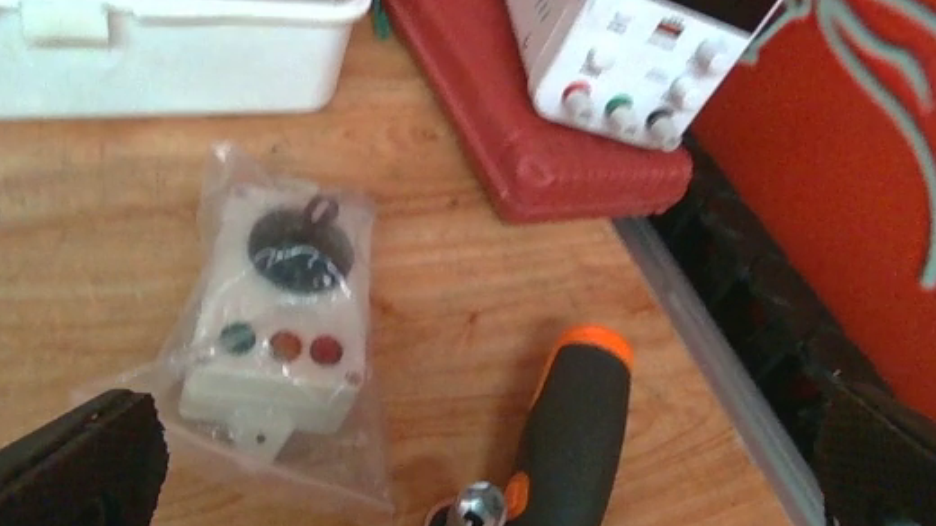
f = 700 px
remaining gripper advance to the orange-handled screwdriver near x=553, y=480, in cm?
About 9.4 centimetres, forward only.

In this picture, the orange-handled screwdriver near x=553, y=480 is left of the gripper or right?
Hmm, right.

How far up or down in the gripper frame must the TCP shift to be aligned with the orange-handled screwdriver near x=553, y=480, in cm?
Offset is 12.4 centimetres down.

